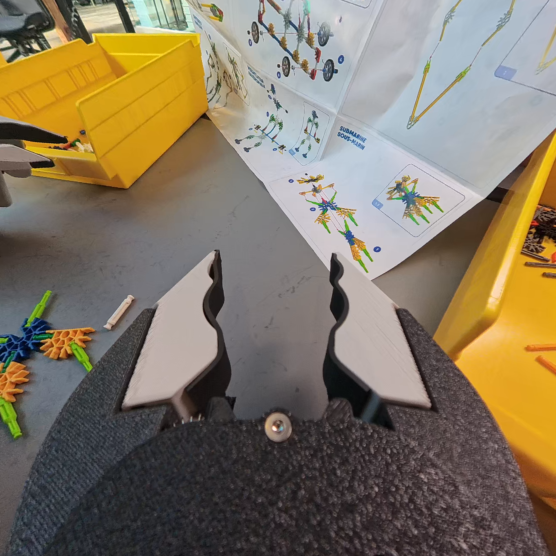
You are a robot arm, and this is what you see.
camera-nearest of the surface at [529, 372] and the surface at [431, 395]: surface at [431, 395]
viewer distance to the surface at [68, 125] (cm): 39.4
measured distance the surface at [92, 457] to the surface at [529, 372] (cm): 24.4
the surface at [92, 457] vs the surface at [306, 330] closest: surface at [92, 457]
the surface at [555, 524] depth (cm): 12.4
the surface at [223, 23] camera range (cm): 31.4
